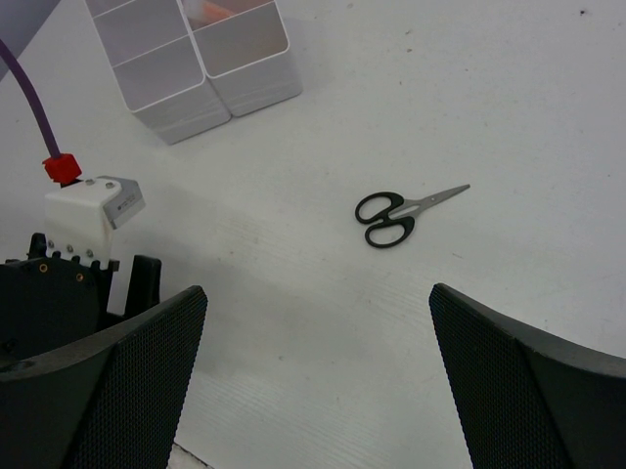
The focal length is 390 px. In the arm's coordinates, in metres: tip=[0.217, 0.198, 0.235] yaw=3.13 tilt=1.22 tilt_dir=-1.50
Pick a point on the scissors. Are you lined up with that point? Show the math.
Scissors: pixel (403, 212)
Going straight down, the gripper lands at: (371, 338)
Gap right in the image ≈ 0.038 m
Gap up in the image ≈ 0.122 m
Image right, in the arm's axes = (cos(yaw), sin(yaw)) = (cos(3.13), sin(3.13)) = (-1.000, 0.012)
Image up, in the arm's axes = (-sin(yaw), cos(yaw)) = (-0.012, -1.000)
Move = gap right · image right + gap up · image up = 0.038 · (-1.000, 0.012) + 0.122 · (-0.012, -1.000) = (-0.039, -0.122) m
Target = tip + move = (0.217, 0.198) + (-0.039, -0.122) = (0.178, 0.076) m
Distance to move = √((-0.039)² + (-0.122)²) = 0.128 m
Lined up (within 0.02 m)? 0.128 ≥ 0.02, so no
